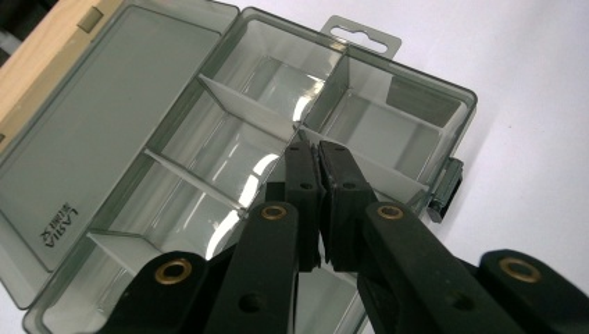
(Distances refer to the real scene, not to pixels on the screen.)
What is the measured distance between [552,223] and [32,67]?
40.5 cm

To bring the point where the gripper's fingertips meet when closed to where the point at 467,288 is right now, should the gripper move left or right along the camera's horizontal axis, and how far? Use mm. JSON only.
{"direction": "right", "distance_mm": 20}

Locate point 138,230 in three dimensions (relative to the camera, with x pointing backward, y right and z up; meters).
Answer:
(-0.181, -0.094, -0.038)

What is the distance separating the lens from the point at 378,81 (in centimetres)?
16.0

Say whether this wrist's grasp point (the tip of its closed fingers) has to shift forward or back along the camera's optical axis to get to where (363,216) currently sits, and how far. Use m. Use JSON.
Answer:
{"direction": "back", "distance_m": 0.028}

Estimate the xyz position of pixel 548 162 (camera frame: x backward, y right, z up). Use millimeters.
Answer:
(-157, 133, 2)

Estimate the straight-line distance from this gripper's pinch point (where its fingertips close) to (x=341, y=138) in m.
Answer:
0.07

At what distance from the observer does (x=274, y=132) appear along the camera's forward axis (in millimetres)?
180

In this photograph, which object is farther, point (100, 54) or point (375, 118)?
point (100, 54)

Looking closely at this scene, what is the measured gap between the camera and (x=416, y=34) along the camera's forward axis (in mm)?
191

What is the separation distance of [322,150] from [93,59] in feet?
0.70

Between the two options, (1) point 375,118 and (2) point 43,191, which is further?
(2) point 43,191

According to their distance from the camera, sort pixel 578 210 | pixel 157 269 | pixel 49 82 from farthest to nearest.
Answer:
pixel 49 82 > pixel 578 210 > pixel 157 269

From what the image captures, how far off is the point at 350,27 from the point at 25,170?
23.5 centimetres

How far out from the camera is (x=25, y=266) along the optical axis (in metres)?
0.17

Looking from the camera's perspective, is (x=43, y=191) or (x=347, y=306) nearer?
(x=347, y=306)

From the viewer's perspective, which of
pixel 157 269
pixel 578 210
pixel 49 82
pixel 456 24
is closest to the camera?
pixel 157 269

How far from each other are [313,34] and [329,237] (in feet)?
0.38

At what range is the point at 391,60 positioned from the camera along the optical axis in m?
0.15

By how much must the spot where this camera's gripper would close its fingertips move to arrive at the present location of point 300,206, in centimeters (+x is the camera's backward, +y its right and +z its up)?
(2.8, -0.8, -0.9)

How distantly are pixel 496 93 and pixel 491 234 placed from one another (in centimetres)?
8.0

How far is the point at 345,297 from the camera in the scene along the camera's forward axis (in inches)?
6.09

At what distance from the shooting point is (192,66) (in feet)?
0.68

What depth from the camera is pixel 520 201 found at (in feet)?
0.51

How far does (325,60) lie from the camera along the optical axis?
16.7 cm

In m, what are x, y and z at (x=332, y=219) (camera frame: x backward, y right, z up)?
(-0.083, 0.010, -0.014)

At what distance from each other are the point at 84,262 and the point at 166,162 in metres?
0.07
